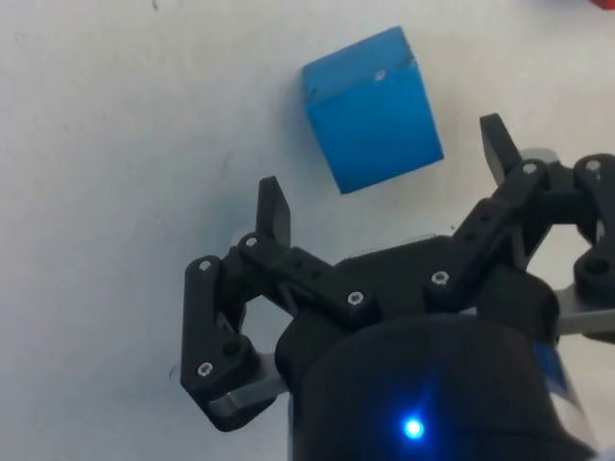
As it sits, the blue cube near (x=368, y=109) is 55 millimeters tall.
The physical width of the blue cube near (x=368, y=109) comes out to 49 millimeters.
